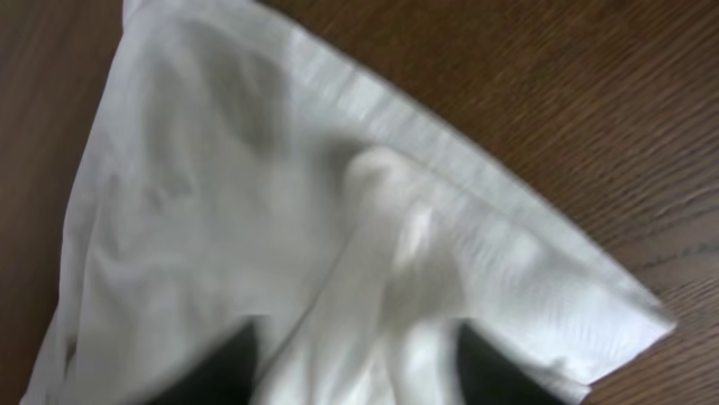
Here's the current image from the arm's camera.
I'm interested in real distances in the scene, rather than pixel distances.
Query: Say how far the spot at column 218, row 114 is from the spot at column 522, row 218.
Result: Roughly 6.3 inches
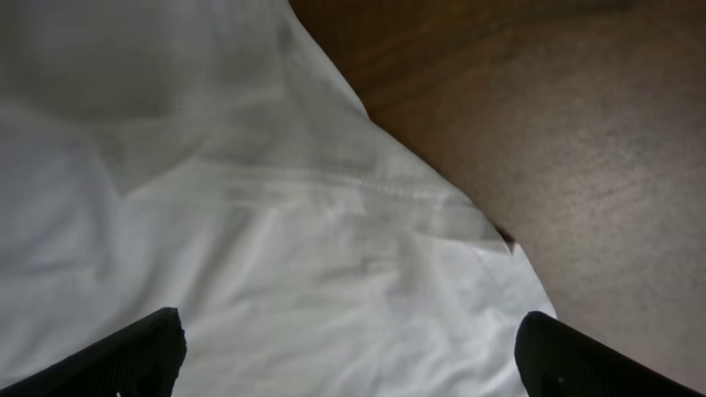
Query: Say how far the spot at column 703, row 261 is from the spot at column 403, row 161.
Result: Roughly 6.1 inches
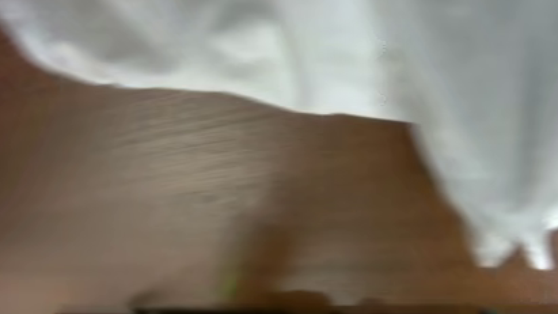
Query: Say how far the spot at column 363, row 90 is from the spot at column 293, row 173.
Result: Roughly 2.6 inches
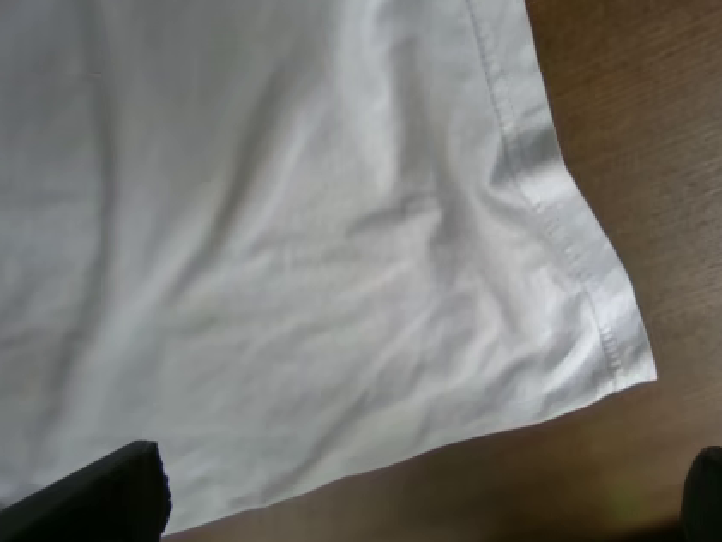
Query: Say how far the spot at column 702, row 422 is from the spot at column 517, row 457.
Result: Roughly 3.6 inches
